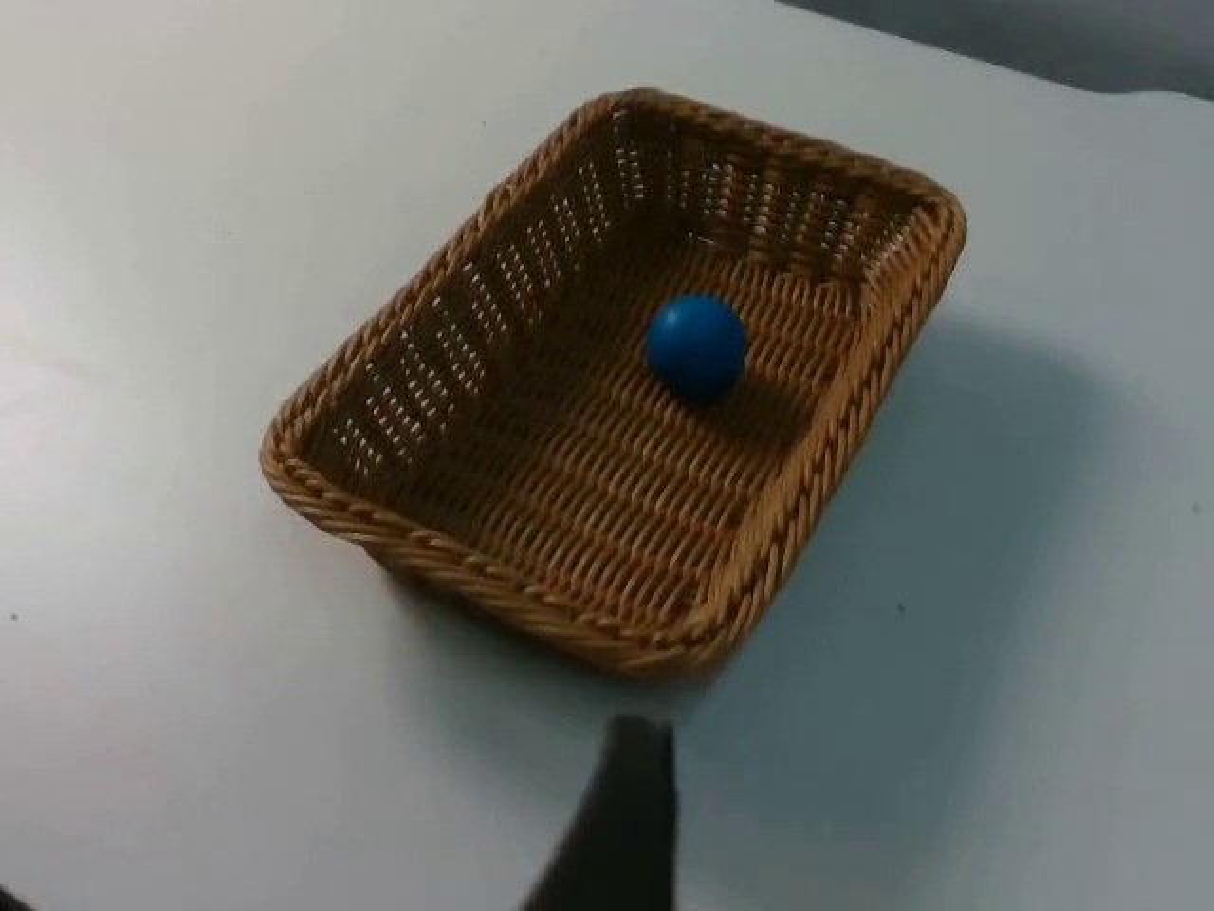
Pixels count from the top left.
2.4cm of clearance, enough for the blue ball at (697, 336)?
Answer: No.
